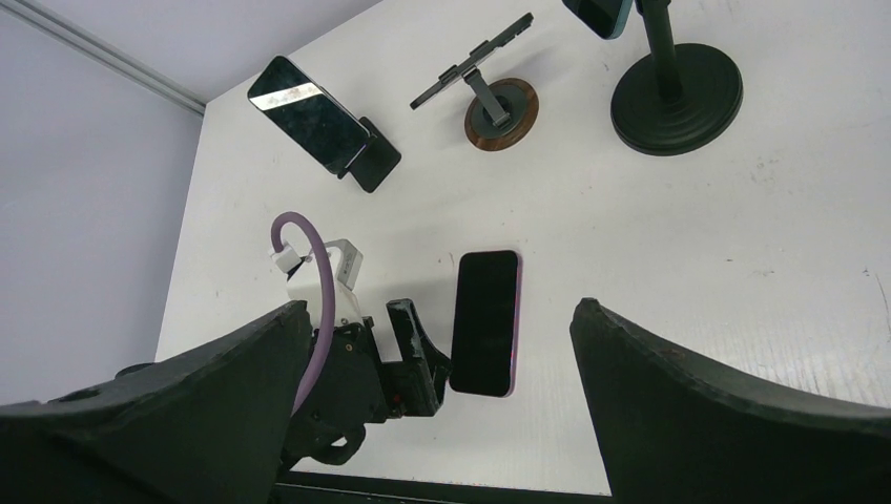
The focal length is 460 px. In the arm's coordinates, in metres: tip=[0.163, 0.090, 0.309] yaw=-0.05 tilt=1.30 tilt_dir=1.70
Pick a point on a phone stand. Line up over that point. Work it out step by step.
Phone stand: at (679, 89)
Going straight down, the gripper lands at: (630, 381)
Error right in the picture ≈ 0.083 m
Error up in the picture ≈ 0.251 m
Picture right, in the arm's axes = (cos(yaw), sin(yaw)) = (cos(-0.05), sin(-0.05)) = (0.999, -0.050)
Picture up, in the arm's axes = (-sin(yaw), cos(yaw)) = (0.050, 0.999)
Move = error right × picture right + error up × picture up = 0.083 × (0.999, -0.050) + 0.251 × (0.050, 0.999) = (0.095, 0.247) m
New position = tip + move = (0.163, 0.090) + (0.095, 0.247) = (0.258, 0.337) m
Length of the move = √(0.095² + 0.247²) = 0.265 m
Lined up already (within 0.02 m)? 0.265 ≥ 0.02, so no
